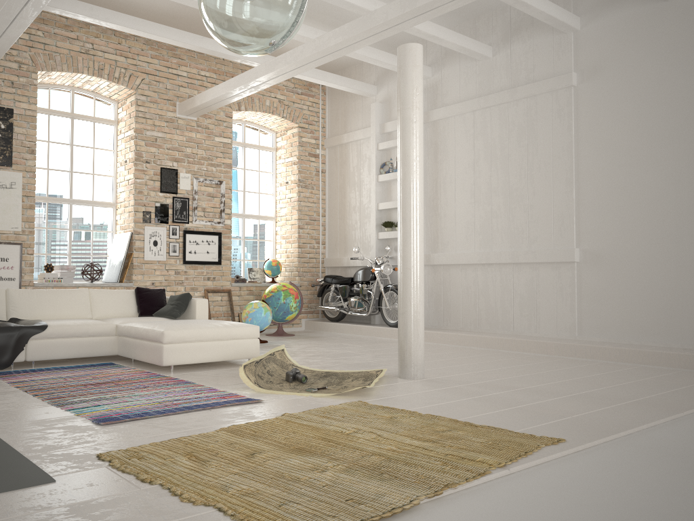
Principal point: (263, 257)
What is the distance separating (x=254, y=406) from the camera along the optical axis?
14.0 feet

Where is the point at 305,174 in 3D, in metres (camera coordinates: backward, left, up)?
(-11.08, -0.78, 1.52)

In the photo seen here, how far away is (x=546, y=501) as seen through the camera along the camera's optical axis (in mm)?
2517

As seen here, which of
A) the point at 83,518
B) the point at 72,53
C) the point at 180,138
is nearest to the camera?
the point at 83,518

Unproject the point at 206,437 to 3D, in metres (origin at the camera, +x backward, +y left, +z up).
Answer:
(-3.42, 0.32, -1.02)

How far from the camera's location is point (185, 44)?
8.22 metres

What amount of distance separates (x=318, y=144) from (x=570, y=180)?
186 inches

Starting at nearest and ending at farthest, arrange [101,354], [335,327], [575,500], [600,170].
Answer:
[575,500] < [101,354] < [600,170] < [335,327]

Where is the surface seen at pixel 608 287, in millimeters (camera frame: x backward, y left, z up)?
(-7329, -4179, -371)

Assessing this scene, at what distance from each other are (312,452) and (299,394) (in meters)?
1.62

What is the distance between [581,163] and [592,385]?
138 inches

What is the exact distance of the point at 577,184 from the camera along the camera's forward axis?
7.66 meters

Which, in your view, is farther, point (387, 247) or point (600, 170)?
point (387, 247)

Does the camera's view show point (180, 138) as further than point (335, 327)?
No

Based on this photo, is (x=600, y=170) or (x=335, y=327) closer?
(x=600, y=170)

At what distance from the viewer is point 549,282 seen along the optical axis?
7898 mm

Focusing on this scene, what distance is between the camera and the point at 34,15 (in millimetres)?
5973

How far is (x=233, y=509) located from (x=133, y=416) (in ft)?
5.78

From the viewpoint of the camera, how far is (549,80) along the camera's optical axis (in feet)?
25.9

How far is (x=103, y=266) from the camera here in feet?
30.9

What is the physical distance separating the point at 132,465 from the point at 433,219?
24.4ft

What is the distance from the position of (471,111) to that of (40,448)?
7749 millimetres

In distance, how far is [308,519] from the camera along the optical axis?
7.35 feet
